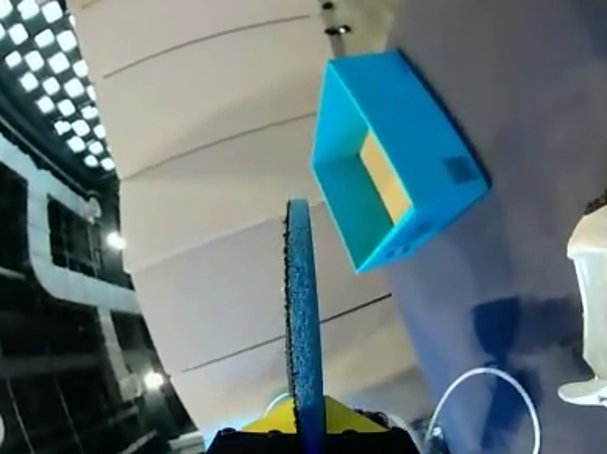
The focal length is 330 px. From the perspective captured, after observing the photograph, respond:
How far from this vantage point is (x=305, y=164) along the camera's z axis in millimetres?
2118

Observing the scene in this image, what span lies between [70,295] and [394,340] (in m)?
5.358

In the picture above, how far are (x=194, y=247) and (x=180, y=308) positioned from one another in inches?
14.57

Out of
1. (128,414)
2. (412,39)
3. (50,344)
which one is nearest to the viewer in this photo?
(412,39)

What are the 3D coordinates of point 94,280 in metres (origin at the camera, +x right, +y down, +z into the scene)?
(-4.047, 0.868, 5.373)

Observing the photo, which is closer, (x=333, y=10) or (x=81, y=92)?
(x=333, y=10)

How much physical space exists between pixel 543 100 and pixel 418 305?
0.622 meters

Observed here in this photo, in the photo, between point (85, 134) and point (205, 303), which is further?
point (85, 134)

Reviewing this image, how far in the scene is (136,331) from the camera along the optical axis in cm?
571.9

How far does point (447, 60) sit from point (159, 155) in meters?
2.141

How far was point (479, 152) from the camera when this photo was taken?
430 millimetres

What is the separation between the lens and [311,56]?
2.281 metres

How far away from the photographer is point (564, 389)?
184 mm

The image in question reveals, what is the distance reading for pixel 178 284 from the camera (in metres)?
1.812

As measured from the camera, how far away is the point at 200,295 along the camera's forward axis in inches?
71.84

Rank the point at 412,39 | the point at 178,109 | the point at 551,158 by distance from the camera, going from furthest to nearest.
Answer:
the point at 178,109
the point at 412,39
the point at 551,158

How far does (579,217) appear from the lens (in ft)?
0.922

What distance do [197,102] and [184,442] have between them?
20.989 feet

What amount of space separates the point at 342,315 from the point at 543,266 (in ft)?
5.386

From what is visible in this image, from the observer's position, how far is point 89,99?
4.149 m

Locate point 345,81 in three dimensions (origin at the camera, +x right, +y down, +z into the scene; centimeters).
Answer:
(6.3, -23.1, 48.0)

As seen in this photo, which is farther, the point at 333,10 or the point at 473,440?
the point at 333,10

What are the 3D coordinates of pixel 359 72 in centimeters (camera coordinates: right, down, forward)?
(8.8, -25.6, 49.2)
